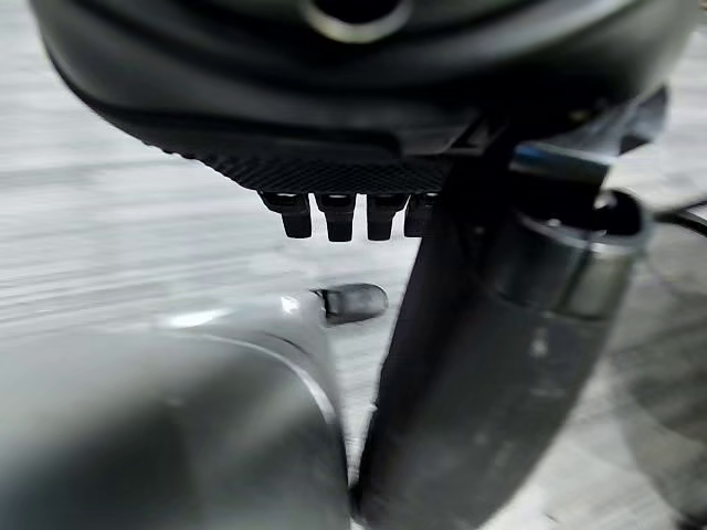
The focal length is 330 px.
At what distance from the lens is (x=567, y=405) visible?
0.167 ft

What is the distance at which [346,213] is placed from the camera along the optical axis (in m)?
0.156

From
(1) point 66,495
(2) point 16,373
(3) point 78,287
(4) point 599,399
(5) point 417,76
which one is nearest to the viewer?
(5) point 417,76

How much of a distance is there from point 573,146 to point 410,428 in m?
0.057

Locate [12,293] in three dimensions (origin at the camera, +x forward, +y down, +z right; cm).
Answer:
(49.5, 1.8, -53.8)

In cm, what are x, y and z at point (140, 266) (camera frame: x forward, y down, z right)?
(54.2, -2.3, -37.2)

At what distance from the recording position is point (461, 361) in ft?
0.177

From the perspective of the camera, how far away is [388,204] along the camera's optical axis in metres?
0.129

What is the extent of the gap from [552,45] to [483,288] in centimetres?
3.2

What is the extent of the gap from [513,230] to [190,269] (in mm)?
602

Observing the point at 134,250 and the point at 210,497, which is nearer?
the point at 210,497

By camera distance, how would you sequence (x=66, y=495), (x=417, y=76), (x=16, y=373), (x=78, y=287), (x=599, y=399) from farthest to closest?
(x=599, y=399) > (x=78, y=287) > (x=16, y=373) > (x=66, y=495) > (x=417, y=76)

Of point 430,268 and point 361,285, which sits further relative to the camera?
point 361,285

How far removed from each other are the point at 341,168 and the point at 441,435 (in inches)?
2.32

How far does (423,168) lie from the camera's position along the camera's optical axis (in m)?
0.067

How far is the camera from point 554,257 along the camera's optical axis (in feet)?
0.137

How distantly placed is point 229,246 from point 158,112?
56.2 centimetres

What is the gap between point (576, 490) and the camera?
0.664 m

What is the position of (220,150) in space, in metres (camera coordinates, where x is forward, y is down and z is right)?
(0.065, -0.025, -0.029)

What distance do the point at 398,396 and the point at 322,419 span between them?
0.055m

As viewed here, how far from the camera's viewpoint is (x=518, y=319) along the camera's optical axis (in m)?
0.047

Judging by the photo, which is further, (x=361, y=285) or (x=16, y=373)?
(x=361, y=285)

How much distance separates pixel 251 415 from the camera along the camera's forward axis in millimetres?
104
